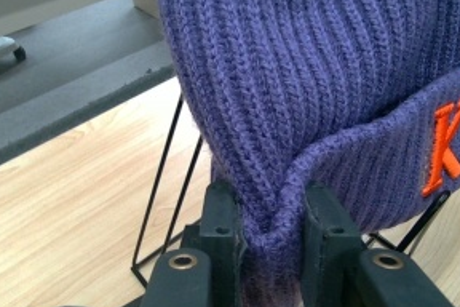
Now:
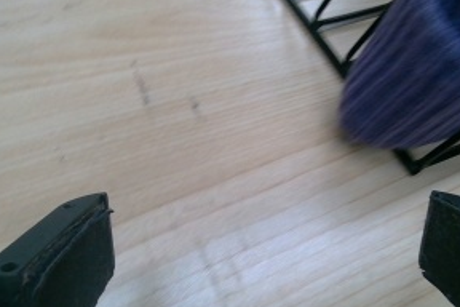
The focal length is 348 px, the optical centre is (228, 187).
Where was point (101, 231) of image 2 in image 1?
on the gripper
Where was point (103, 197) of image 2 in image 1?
on the gripper
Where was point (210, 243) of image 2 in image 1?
out of view
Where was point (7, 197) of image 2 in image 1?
out of view
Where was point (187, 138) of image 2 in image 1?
out of view
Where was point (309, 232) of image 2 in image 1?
out of view
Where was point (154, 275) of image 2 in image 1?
out of view
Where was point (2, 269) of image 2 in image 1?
on the gripper
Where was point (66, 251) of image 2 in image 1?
on the gripper
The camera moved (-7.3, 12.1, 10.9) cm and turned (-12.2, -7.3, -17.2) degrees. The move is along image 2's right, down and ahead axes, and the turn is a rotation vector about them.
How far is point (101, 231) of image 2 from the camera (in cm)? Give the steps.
Same point in image 1: it moves with the camera, so can't triangulate
Estimated depth ≈ 8.6 cm
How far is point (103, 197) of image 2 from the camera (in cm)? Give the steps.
Same point in image 1: it moves with the camera, so can't triangulate
Estimated depth ≈ 8.9 cm
